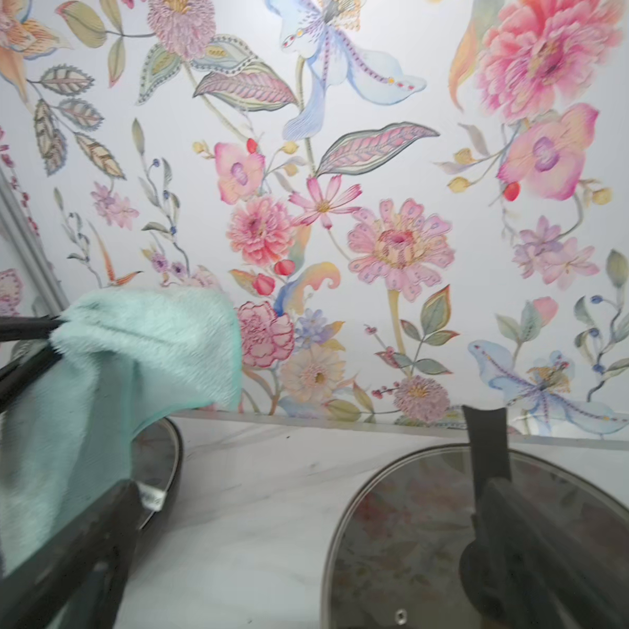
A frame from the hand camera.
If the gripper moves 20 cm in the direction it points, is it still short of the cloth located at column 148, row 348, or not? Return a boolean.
False
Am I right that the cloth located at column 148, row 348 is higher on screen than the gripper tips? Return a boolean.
True
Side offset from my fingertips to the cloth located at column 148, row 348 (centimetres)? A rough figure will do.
left: 9
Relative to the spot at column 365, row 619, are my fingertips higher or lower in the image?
Higher
